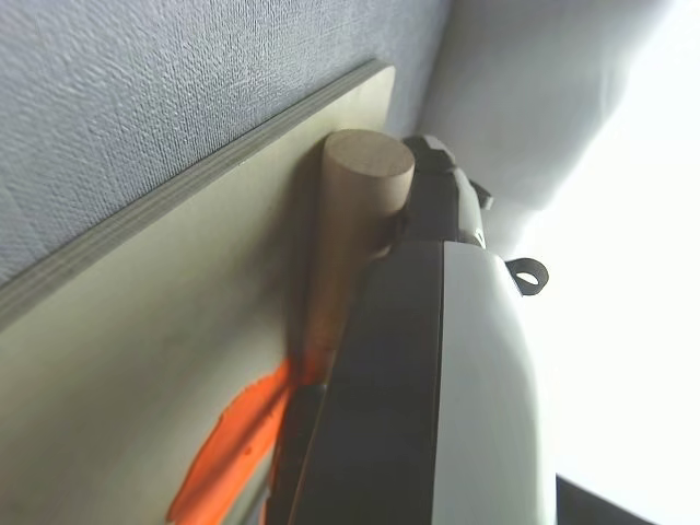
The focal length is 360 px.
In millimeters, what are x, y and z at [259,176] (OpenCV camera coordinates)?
(-28, -24, 84)

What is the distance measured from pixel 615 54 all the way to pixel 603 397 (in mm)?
338

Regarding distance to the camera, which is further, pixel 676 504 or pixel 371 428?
pixel 676 504

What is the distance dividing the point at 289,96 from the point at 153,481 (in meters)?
0.11

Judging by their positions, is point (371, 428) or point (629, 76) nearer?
point (371, 428)

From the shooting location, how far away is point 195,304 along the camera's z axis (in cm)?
8.2

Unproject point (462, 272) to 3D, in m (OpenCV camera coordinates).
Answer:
(0.017, -0.001, 0.072)

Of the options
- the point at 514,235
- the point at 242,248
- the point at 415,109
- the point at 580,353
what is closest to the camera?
the point at 242,248

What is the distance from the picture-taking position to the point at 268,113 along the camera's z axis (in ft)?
0.28

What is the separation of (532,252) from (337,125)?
215 millimetres

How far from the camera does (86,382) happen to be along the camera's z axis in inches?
2.40

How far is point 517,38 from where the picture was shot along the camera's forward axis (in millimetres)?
190

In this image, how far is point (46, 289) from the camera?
0.05 metres

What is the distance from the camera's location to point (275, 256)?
10.9cm

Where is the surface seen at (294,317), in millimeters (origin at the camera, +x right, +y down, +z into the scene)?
(-33, 17, 143)

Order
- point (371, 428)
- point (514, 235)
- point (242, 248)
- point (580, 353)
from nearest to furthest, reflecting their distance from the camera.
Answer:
point (371, 428) < point (242, 248) < point (514, 235) < point (580, 353)

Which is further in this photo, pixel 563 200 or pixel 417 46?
pixel 563 200

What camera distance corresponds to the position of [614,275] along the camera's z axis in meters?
0.28

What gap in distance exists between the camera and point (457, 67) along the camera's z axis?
0.21 m

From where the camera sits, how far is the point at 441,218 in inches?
3.54

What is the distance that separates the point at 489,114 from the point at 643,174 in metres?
0.11

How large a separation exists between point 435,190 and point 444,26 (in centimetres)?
15.1

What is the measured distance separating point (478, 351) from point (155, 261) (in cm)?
6.1
